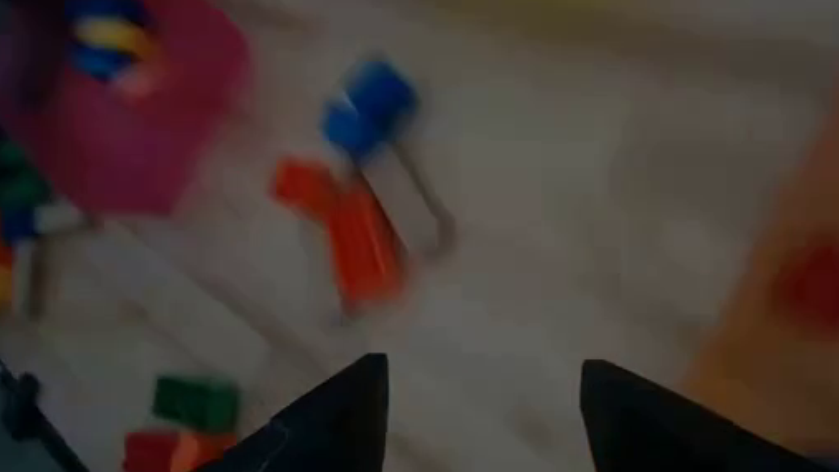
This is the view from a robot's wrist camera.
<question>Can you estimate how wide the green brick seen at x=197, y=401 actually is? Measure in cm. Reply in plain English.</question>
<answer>The green brick seen at x=197, y=401 has a width of 3.6 centimeters.</answer>
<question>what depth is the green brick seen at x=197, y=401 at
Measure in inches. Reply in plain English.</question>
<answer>In this image, the depth of the green brick seen at x=197, y=401 is roughly 14.8 inches.</answer>
